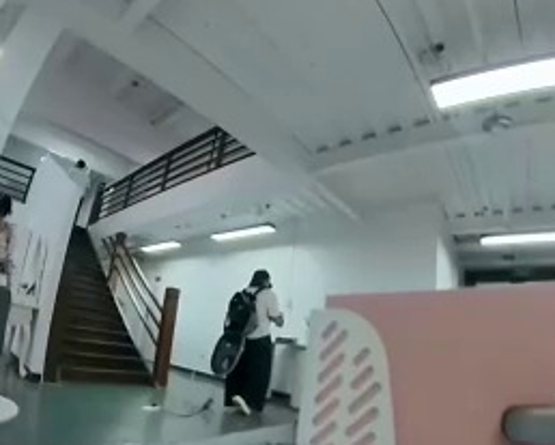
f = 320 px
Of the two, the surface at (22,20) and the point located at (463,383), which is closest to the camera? point located at (463,383)
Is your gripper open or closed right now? I can't tell, because no gripper fingers or jaws can be clearly made out in this view.
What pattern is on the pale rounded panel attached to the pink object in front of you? It has rows of slanted pink slots.
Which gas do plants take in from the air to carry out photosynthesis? Plants take in carbon dioxide for photosynthesis.
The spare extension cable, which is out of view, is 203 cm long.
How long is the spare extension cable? The spare extension cable is 203 cm long.
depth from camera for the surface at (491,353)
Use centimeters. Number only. 21
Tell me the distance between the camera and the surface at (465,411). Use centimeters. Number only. 21
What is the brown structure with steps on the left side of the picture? It is a staircase leading up to an upper level.
